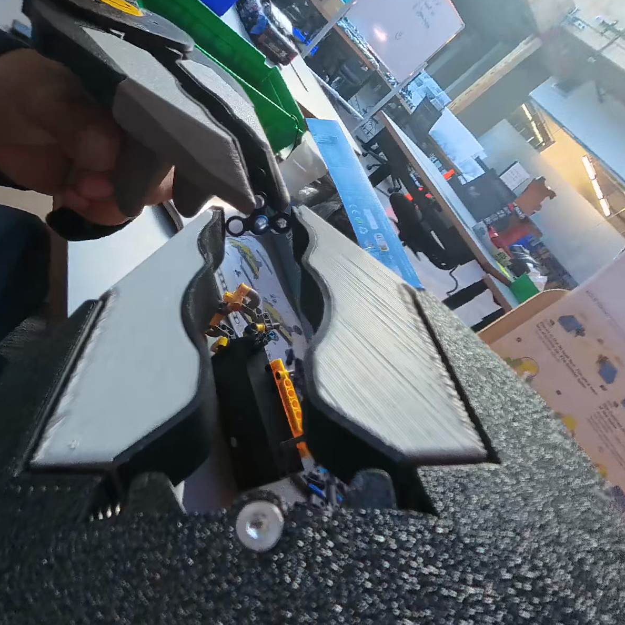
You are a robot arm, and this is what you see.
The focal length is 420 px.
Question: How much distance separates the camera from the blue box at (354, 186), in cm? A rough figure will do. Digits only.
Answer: 54

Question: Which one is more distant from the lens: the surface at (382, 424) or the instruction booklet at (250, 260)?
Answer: instruction booklet at (250, 260)

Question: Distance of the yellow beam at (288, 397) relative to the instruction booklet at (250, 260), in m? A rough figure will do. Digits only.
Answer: 0.22

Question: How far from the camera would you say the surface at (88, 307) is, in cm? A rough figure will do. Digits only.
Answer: 9

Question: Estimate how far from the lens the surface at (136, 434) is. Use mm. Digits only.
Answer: 66

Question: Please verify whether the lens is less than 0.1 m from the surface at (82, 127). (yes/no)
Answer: no

